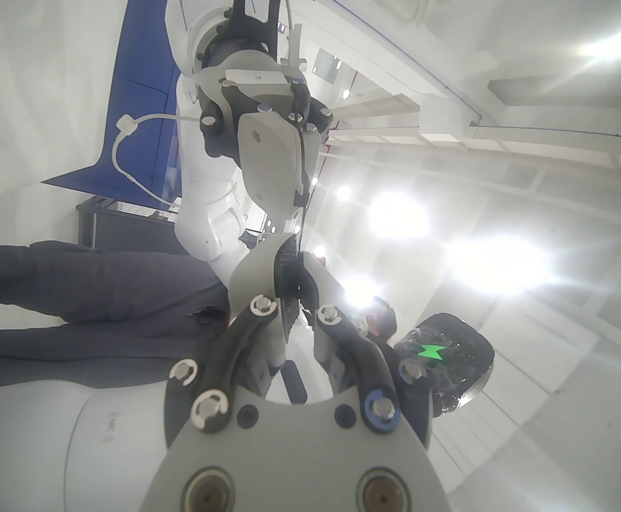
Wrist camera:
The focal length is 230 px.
<question>From where this photo was taken, how far away is the spot at 504,354 in feet?</question>
<answer>13.4</answer>
<question>I'm trying to tell which is farther from the camera, the spot at 386,402 or the spot at 357,176.</question>
<answer>spot at 357,176</answer>
<question>How far back from the lens is the spot at 508,278 in feet?</question>
<answer>13.8</answer>
<question>How far back from the lens is the spot at 390,91 in feet?</question>
<answer>15.0</answer>
<question>The spot at 370,282 or the spot at 267,410: which one is nearer the camera?</question>
<answer>spot at 267,410</answer>
<question>Estimate the real-world distance between the spot at 504,354 and the spot at 386,402. Use feet.</question>
<answer>18.9</answer>
<question>The spot at 370,282 from the spot at 508,278, distance in feet?</question>
<answer>9.1</answer>
